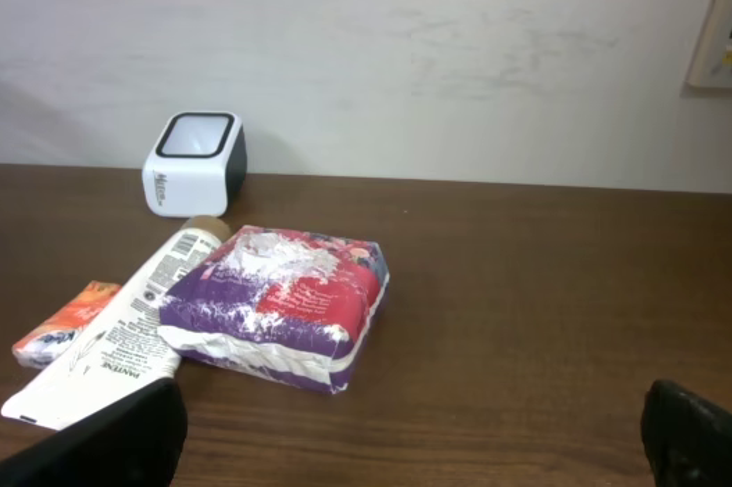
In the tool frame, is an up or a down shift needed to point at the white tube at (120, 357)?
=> To aim directly at the white tube at (120, 357), the end effector must shift, in its own frame, down.
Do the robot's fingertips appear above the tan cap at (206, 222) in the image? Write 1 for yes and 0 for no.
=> 0.
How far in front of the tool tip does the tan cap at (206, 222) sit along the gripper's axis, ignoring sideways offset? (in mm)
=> Roughly 302 millimeters.
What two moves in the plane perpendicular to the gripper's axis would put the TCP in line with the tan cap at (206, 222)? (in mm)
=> In the gripper frame, pointing the fingers straight at the tan cap at (206, 222) calls for a shift of 183 millimeters to the left and 83 millimeters down.
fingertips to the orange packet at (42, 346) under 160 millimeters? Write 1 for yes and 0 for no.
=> 0
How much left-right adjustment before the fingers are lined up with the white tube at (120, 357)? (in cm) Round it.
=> My estimate is 18 centimeters to the left.
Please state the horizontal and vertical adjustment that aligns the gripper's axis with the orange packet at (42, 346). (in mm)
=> The gripper should go 245 millimeters to the left and 118 millimeters down.
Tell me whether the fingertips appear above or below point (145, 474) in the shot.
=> In the shot, the fingertips are above point (145, 474).
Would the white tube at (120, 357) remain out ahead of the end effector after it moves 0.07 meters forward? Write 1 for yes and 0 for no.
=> 1
